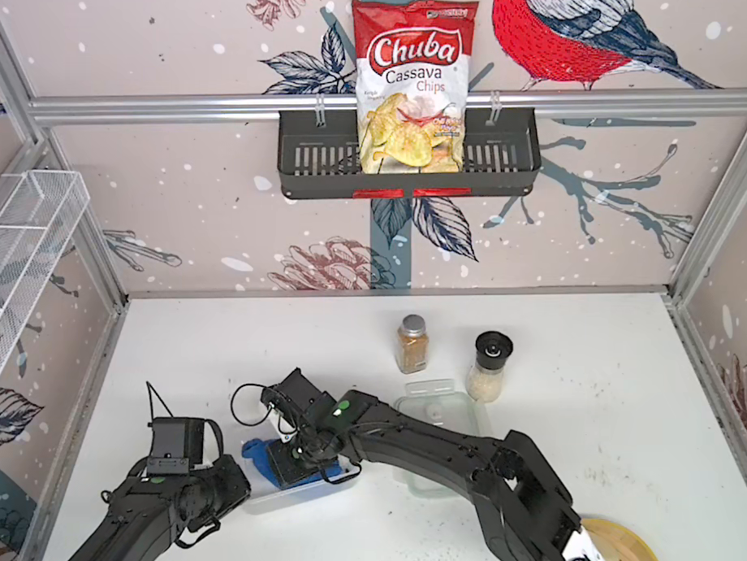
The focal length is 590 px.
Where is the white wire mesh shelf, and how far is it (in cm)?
(4, 259), 85.3 cm
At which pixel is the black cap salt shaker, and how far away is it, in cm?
(493, 349), 98.8 cm
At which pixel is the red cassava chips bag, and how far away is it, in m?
(412, 58), 0.865 m
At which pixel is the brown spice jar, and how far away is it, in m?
(412, 341), 1.040 m
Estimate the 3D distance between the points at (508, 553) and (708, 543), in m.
0.462
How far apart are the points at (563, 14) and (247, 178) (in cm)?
58.9
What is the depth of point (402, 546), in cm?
89.6
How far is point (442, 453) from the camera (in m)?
0.651
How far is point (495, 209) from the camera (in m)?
1.164
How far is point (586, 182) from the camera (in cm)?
112.3
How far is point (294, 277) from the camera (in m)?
1.257
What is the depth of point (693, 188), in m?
1.124
